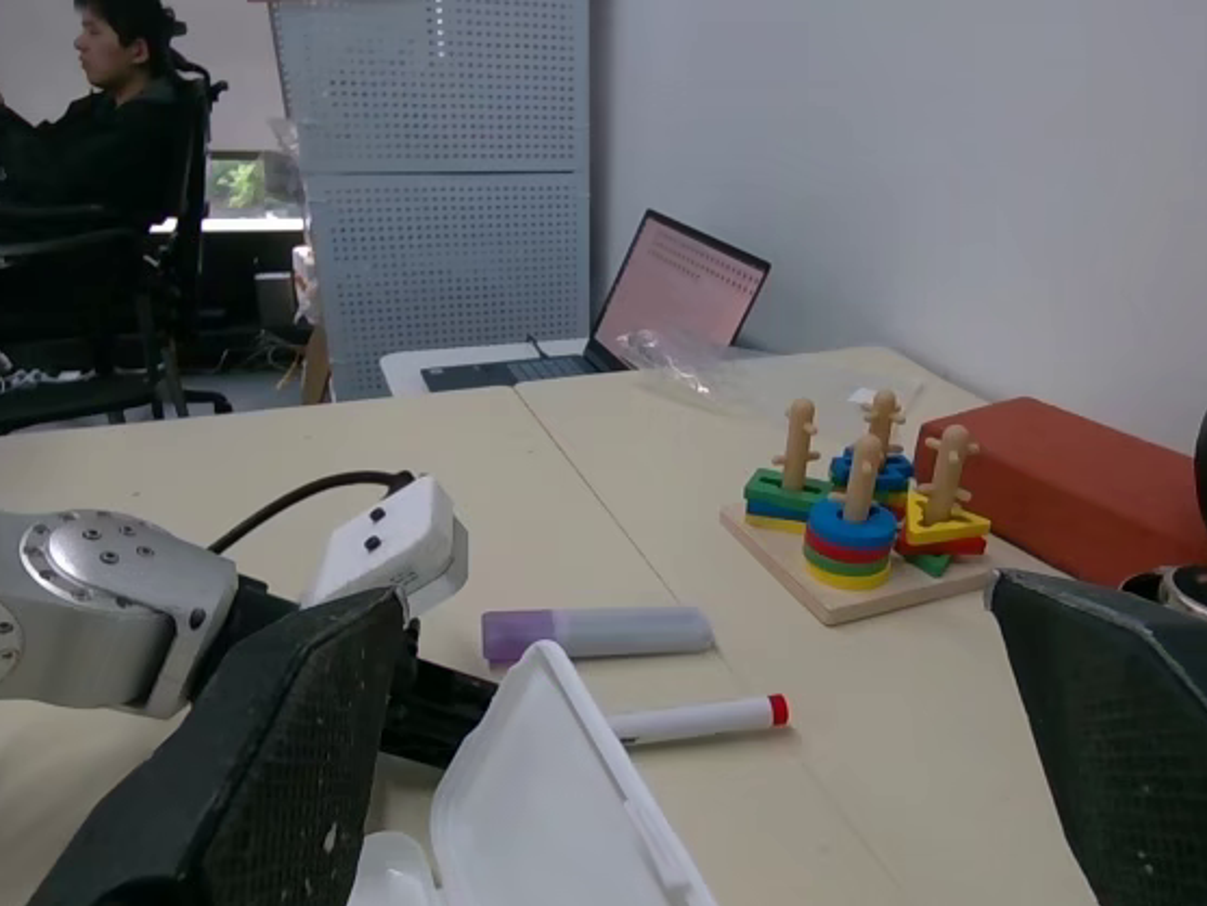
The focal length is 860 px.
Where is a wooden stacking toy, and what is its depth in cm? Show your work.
Pixel: (852, 532)
Endpoints: (841, 589), (868, 435)
Span in pixels = √((868 - 841)² + (589 - 435)²) = 156 px
Real span ≈ 8.5 cm
Distance = focal length × real span / span in pixels = 860 × 8.5 / 156 = 46.9 cm
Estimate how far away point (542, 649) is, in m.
0.277
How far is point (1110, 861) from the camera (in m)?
0.079
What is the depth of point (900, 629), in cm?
46.2
